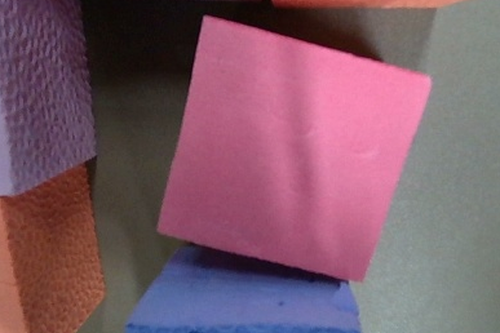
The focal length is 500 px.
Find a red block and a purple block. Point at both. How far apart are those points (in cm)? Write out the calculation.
Red block: at (296, 165), depth ≈ 13.2 cm
Purple block: at (35, 81), depth ≈ 14.5 cm
Difference across the image ≈ 8.0 cm
Depth difference = 14.5 − 13.2 = 1.3 cm
Distance = √(difference across the image² + depth difference²) = √(8.0² + 1.3²) = 8.1 cm
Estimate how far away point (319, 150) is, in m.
0.130
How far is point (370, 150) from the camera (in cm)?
13.0
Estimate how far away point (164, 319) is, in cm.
12.3
